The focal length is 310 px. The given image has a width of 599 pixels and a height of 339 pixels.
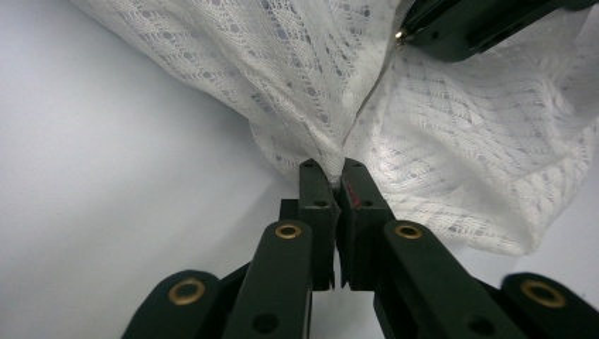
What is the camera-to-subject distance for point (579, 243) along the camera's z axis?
12.7 centimetres

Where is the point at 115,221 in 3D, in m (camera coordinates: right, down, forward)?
(-0.064, 0.018, 0.106)

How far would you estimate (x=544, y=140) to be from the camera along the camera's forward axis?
0.467 feet

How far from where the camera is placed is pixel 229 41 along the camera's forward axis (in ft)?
0.300

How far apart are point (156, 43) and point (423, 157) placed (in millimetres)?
107

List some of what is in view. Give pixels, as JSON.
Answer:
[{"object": "mesh", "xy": [311, 106]}]

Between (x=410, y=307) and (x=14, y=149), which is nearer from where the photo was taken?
(x=410, y=307)

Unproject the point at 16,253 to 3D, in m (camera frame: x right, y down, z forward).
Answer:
(-0.092, 0.027, 0.099)

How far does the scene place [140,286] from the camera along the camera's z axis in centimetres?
10.0

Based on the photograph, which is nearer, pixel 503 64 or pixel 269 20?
pixel 269 20

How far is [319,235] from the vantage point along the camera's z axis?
74 millimetres

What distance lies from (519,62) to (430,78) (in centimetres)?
4.7

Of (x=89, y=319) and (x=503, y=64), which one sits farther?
(x=503, y=64)

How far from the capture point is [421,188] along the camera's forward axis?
0.121 metres

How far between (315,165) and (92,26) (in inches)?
4.66

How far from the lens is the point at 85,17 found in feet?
0.435

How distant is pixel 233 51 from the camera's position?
9.1cm

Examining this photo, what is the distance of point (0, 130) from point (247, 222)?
9.7 cm
